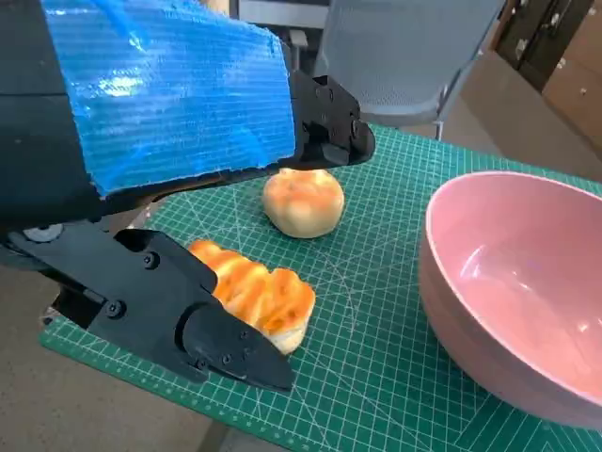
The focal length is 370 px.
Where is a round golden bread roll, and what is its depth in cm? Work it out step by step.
Position in the image: (304, 201)
Endpoints: (263, 202), (343, 204)
Apparent size = √((343 − 263)² + (204 − 202)²) = 80 px
Actual size ≈ 7.5 cm
Depth = focal length × actual size ÷ apparent size = 370 × 7.5 ÷ 80 = 34.7 cm
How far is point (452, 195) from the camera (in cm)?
29.3
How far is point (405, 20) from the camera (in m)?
0.92
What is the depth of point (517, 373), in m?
0.19
